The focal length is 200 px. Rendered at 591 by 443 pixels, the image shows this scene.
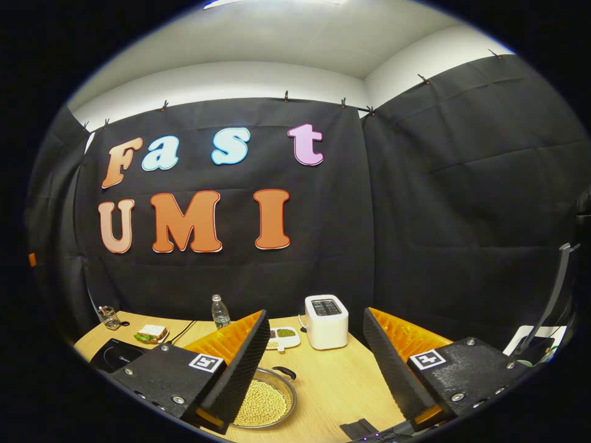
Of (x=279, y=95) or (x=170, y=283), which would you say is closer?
(x=170, y=283)

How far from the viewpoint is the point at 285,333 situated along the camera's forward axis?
1.946ft

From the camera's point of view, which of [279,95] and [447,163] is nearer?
[447,163]

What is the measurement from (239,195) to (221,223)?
0.154 metres

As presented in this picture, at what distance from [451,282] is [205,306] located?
99.4 centimetres

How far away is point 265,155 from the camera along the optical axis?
848 millimetres

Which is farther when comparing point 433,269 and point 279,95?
point 279,95

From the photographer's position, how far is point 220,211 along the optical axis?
0.785 metres

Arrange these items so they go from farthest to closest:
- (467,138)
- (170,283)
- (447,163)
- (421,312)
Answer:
(170,283) > (421,312) > (447,163) > (467,138)

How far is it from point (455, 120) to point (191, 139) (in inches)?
42.53

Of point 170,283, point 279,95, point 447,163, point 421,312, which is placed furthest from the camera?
point 279,95

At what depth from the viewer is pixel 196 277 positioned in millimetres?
745

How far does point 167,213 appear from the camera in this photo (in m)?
0.712

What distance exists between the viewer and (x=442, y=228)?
1.788ft

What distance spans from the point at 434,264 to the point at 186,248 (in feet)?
3.212

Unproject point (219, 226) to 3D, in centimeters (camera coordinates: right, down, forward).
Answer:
(-31.9, 2.0, 78.2)

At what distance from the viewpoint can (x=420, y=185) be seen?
0.639 metres

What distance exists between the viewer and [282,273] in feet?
2.748

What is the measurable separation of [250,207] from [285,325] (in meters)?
0.563

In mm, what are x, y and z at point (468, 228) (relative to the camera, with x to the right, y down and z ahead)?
(543, 21, 444)

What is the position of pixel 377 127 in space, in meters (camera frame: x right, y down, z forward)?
(0.415, -0.566, 0.856)

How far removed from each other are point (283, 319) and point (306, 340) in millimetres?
189

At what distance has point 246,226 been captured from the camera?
81.0cm
